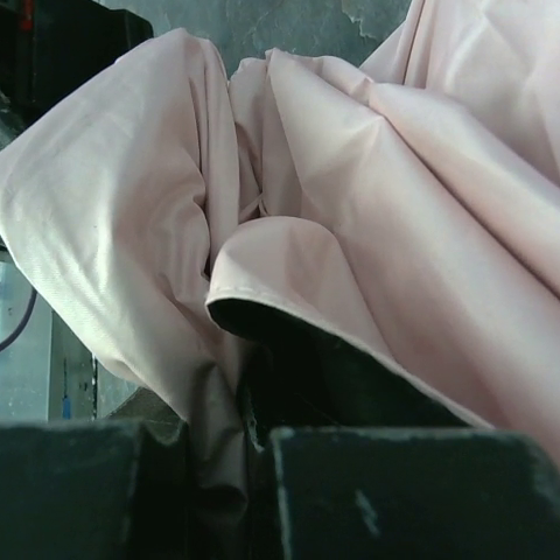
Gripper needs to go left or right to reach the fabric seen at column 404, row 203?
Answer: right
